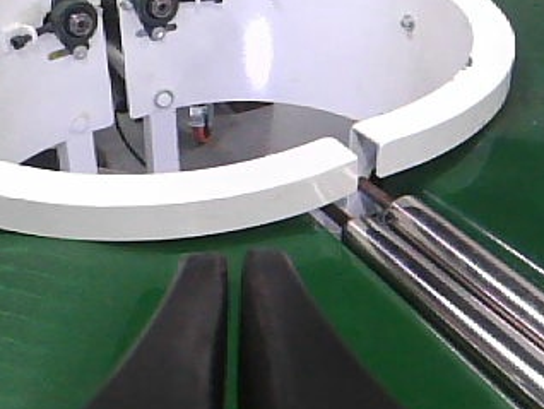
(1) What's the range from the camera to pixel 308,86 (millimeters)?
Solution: ~1118 mm
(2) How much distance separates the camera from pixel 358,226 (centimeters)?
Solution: ~64.1 cm
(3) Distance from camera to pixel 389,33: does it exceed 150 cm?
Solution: No
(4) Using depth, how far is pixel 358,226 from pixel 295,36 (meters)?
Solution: ~0.516 m
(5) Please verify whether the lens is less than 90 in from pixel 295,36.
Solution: Yes
